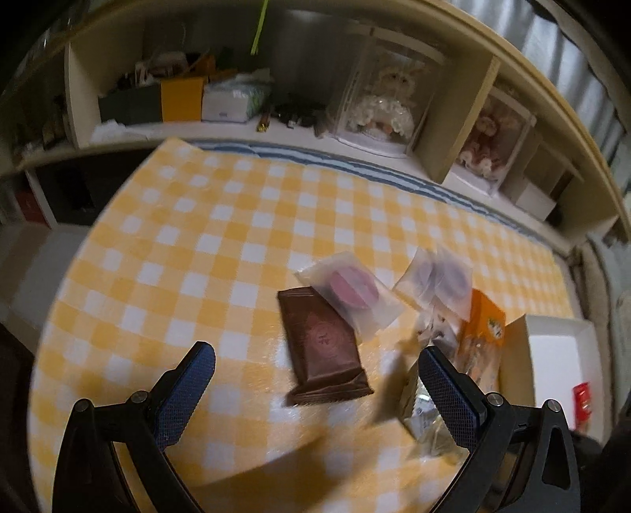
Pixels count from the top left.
> Can you measure the spot at column 327, row 464 to the spot at column 299, row 349?
[a] 44.7 centimetres
[b] 14.7 centimetres
[c] 25.6 centimetres
[d] 8.4 centimetres
d
> From the camera, how far is the spot at column 261, row 246?
[a] 10.6 centimetres
[b] 39.4 centimetres
[c] 5.5 centimetres
[d] 20.4 centimetres
d
> Which one is more distant from the lens: the spot at column 111, row 219 or the spot at column 204, row 355?
[a] the spot at column 204, row 355
[b] the spot at column 111, row 219
b
> what depth is the spot at column 320, row 268 at
[a] 84.1 centimetres
[b] 20.4 centimetres
[c] 170.7 centimetres
[d] 41.4 centimetres
b
> Tell me the distance from the camera to the spot at column 327, row 464.
[a] 12.9 centimetres
[b] 4.2 centimetres
[c] 7.4 centimetres
a
> Compute the norm of the vector from the spot at column 261, row 246 to the spot at column 320, row 268.
[a] 5.3 centimetres
[b] 2.0 centimetres
[c] 3.2 centimetres
a
> Quick check: how far is the spot at column 111, row 219 from the spot at column 204, row 355?
[a] 17.2 centimetres
[b] 45.9 centimetres
[c] 28.1 centimetres
[d] 75.0 centimetres
a
